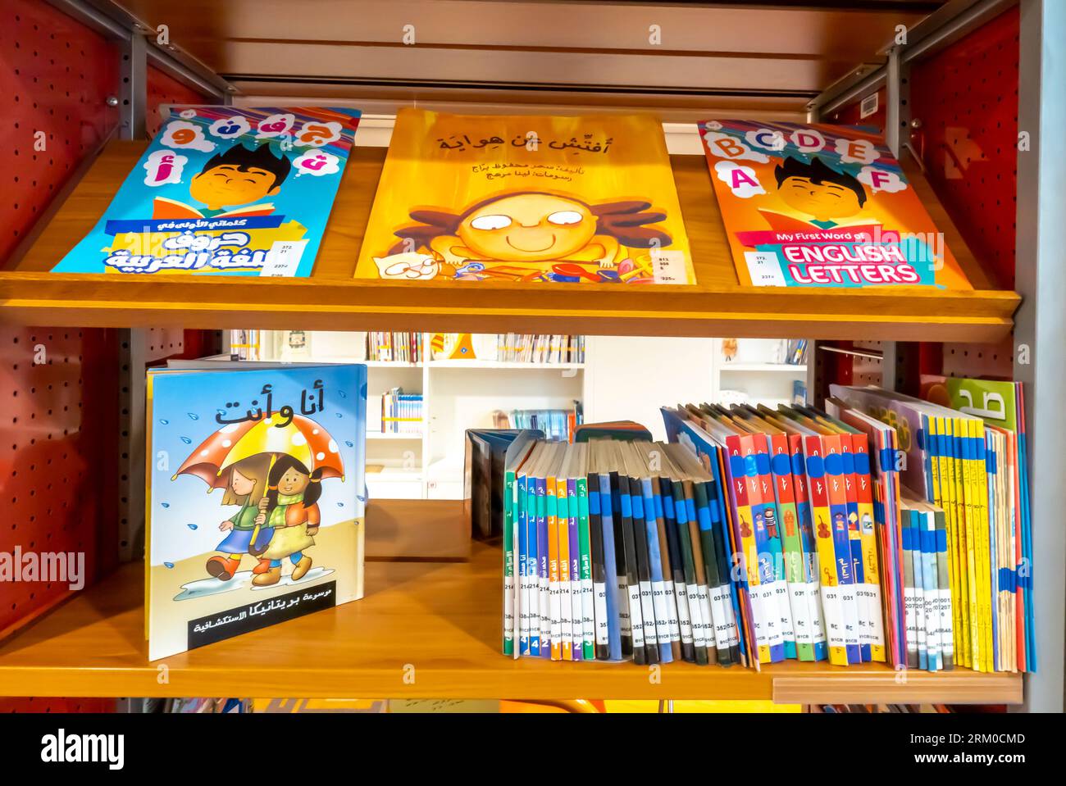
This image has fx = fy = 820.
[request] Estimate the distance between the camera and the book with umbrella illustration @ (251,497). Give it in millimetres.
[reply] 699 millimeters
[request] Who's closer to the camera, the surface at (43,120) or the surface at (915,57)?
[reply] The surface at (43,120)
[request] Report the depth value at the book with cartoon boy @ (528,202). Give it in millimetres.
[reply] 719 millimeters
[request] How far back from the lens is the blue children's book cover @ (225,194) in millimetres?
[reply] 705 millimeters
[request] How far is the surface at (98,261) from me, looking through this camera in millimetres?
[reply] 642 millimeters
[request] how far away is the blue children's book cover @ (225,194) from the book with umbrella illustration @ (251,497)
Give it in millimetres.
[reply] 262 millimeters
